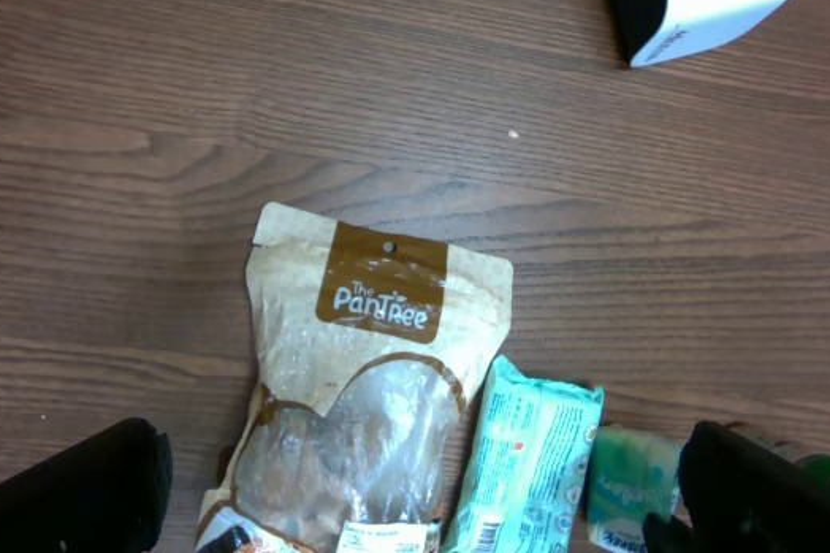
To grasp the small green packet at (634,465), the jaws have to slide right.
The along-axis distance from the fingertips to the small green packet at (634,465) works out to 15 cm.
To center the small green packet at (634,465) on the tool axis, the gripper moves 13 cm to the right and 16 cm down.
